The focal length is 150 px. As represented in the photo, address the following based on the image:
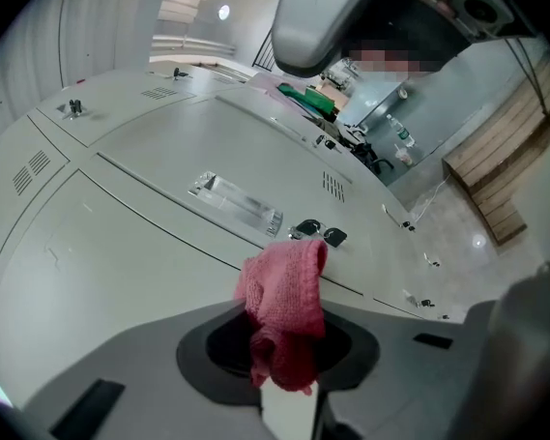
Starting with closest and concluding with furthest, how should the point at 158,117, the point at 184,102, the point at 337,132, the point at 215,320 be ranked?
1. the point at 215,320
2. the point at 158,117
3. the point at 184,102
4. the point at 337,132

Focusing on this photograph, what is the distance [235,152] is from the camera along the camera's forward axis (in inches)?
8.15

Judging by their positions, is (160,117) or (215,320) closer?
(215,320)

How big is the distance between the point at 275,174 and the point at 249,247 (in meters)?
0.130

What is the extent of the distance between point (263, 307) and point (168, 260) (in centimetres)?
8.7

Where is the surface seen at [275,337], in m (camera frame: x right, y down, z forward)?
(0.000, 0.064, 0.066)

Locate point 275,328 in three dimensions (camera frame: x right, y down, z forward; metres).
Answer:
(0.001, 0.059, 0.068)

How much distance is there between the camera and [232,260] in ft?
0.424

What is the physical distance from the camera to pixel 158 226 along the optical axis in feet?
0.361

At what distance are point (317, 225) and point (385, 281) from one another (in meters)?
0.222

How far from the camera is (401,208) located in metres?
0.600

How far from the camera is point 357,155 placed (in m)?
1.212

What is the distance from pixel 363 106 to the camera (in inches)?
66.83

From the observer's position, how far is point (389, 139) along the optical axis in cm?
112.7

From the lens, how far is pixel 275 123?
32.5 centimetres

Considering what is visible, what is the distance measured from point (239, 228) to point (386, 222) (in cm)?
43.3

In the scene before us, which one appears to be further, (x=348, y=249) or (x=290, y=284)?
(x=348, y=249)

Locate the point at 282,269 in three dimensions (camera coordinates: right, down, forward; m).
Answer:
(0.005, 0.029, 0.082)

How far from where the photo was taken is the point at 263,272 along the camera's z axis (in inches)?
3.75

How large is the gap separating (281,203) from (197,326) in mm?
166

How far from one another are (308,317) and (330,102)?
149.7cm

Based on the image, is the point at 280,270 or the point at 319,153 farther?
the point at 319,153

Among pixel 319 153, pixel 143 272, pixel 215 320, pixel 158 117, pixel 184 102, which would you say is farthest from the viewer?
pixel 319 153
